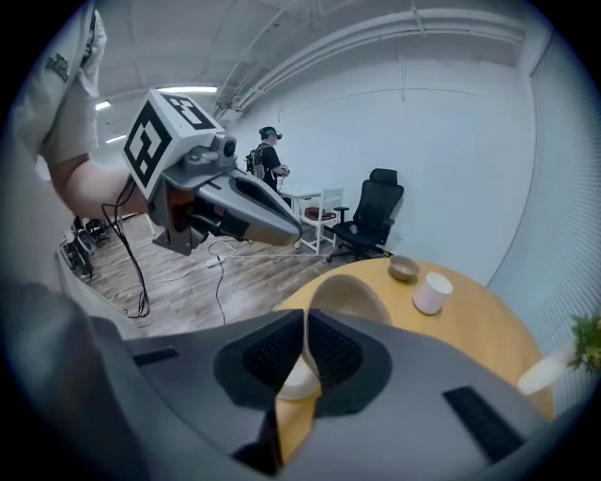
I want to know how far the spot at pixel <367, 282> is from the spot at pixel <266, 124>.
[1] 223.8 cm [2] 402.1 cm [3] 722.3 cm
2
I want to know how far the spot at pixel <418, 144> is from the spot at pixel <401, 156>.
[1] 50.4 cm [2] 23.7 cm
2
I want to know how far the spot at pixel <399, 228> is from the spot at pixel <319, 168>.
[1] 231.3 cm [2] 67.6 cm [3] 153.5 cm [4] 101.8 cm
3
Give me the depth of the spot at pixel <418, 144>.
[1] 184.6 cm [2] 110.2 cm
2
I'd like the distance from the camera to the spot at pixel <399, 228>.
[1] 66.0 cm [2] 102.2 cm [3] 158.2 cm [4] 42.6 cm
3
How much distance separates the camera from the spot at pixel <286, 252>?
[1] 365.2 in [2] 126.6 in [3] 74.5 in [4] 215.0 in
3
